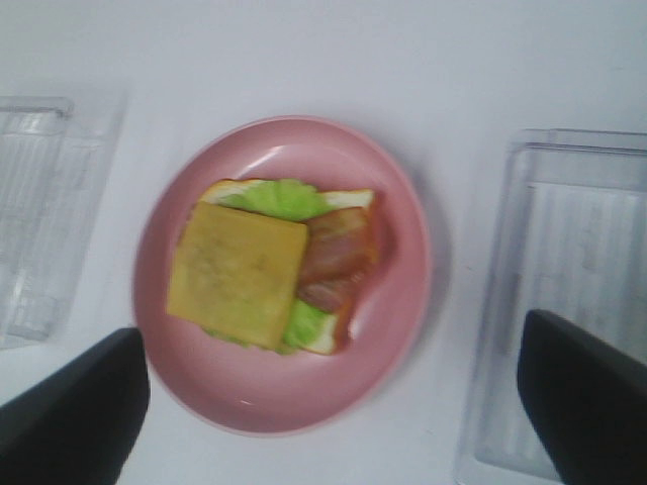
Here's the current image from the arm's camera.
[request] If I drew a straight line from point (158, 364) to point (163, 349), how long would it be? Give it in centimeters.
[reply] 1.1 cm
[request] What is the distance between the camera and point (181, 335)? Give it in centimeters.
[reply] 34.2 cm
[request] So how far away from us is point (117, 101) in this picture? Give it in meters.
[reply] 0.431 m
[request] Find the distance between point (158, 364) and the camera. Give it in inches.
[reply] 12.7 in
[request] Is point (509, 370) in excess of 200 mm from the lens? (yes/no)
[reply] Yes
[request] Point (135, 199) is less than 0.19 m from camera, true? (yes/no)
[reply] No
